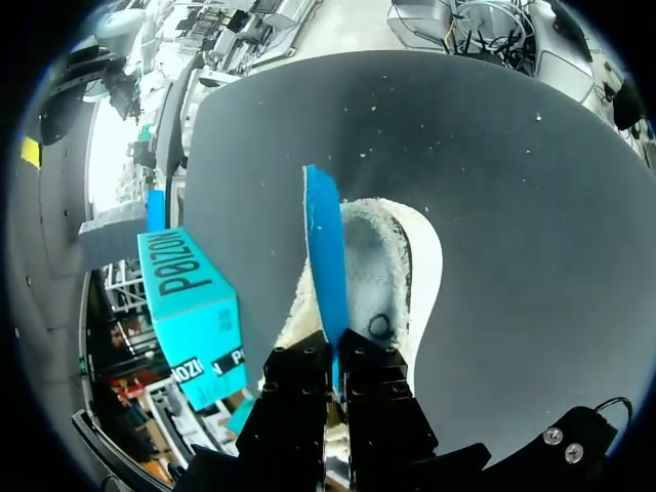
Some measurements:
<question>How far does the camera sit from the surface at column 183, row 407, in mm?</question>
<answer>1342 mm</answer>
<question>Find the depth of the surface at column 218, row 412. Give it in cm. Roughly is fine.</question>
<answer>148 cm</answer>
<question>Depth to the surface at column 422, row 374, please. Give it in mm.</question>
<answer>153 mm</answer>
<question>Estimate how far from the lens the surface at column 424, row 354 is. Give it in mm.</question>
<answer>150 mm</answer>
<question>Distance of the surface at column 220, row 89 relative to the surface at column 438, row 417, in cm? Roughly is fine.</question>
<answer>63 cm</answer>
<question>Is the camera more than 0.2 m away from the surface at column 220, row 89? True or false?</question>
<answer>True</answer>
